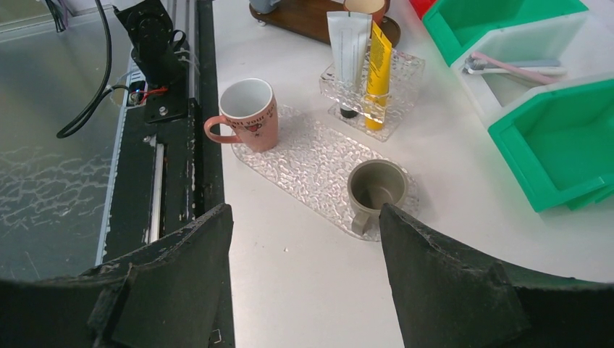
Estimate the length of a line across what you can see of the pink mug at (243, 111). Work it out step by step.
Real span ≈ 7.3 cm
Edge pixels: (219, 106), (277, 120)
Span in the image = √((277 - 219)² + (120 - 106)²) = 60 px
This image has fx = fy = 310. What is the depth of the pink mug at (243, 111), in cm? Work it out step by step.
Depth = focal length × real span / span in the image = 310 × 7.3 / 60 = 37.7 cm
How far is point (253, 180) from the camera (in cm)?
43.2
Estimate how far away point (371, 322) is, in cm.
32.6
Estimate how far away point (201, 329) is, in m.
0.104
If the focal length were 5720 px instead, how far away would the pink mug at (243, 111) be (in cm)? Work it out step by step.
Depth = focal length × real span / span in the image = 5720 × 7.3 / 60 = 695.9 cm
